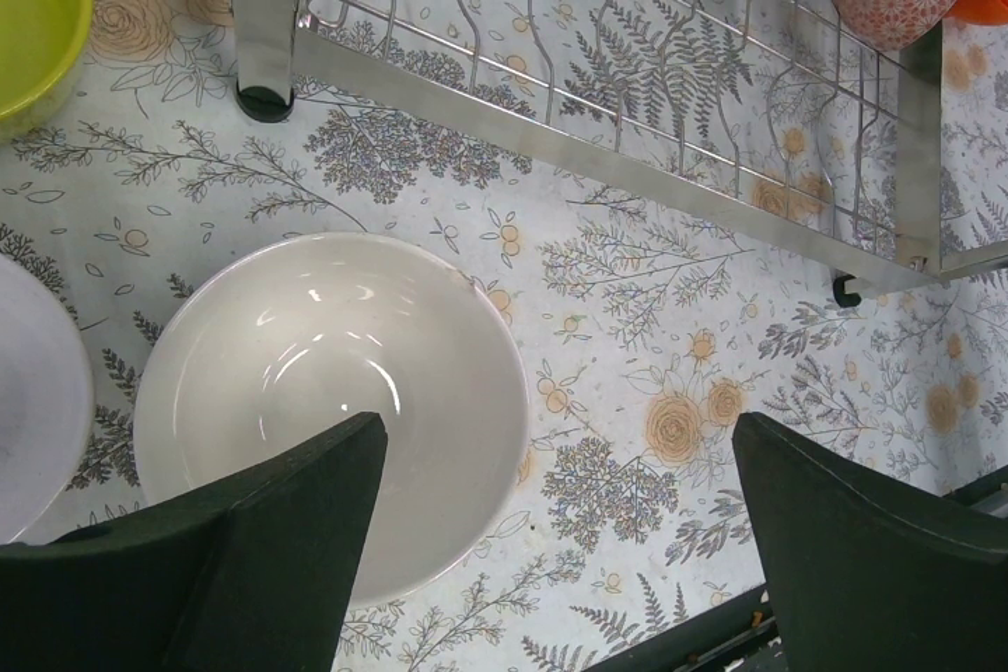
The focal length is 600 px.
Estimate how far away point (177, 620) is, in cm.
6.9
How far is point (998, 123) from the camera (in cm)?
55.5
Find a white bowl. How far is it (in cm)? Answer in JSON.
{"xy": [339, 325], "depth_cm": 24.7}
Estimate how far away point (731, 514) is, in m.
0.36
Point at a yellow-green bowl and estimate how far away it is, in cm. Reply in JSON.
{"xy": [30, 31], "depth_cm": 22.3}
